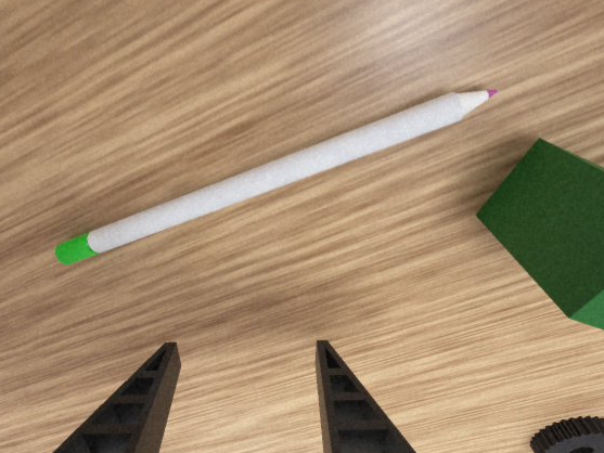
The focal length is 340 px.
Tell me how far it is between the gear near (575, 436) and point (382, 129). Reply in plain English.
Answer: Just about 19.8 cm.
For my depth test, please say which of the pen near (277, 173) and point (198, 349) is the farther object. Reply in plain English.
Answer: Point (198, 349) is further.
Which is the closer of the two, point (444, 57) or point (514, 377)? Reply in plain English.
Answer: Point (444, 57) is nearer.
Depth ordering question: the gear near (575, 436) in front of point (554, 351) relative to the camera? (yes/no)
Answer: no
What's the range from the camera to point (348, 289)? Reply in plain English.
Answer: About 13.0 cm from the camera.
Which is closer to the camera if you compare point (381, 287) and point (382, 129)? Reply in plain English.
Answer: Should be point (382, 129).
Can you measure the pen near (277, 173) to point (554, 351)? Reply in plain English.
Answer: 14.9 cm
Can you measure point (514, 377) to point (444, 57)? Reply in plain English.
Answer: It's about 15.2 cm.
